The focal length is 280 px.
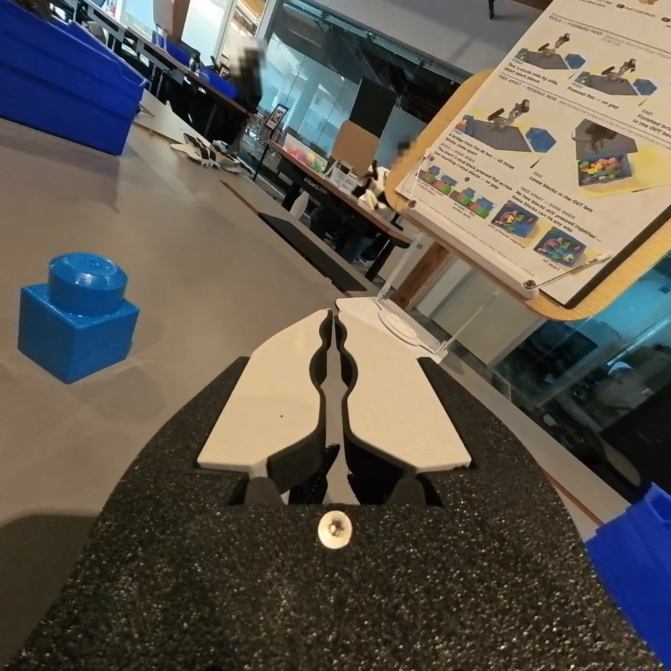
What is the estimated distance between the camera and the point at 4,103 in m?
0.29

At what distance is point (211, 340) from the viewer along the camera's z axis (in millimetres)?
217

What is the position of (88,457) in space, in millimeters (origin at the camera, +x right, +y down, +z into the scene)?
(-107, 53, 122)

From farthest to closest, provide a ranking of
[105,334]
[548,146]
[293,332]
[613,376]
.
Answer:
[613,376]
[548,146]
[105,334]
[293,332]

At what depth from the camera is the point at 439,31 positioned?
129.30 inches

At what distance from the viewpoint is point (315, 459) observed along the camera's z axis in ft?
0.23

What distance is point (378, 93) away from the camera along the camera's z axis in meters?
1.67

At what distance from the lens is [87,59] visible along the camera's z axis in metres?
0.30

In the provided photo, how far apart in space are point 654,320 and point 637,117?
4.00 m

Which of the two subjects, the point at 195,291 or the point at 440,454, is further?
the point at 195,291

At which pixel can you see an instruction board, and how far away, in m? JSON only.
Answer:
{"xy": [544, 145], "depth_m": 0.366}

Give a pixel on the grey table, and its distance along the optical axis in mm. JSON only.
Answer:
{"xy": [181, 254], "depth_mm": 288}

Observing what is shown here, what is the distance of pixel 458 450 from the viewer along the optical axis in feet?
0.21

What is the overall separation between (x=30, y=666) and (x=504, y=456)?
0.09m

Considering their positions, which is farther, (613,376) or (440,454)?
(613,376)

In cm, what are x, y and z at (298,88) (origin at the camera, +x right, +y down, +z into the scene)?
(-59.0, -394.4, 450.3)

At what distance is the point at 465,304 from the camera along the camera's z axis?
3.61m

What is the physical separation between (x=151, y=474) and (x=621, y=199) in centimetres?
50.1

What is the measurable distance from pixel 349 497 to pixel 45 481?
0.15 metres
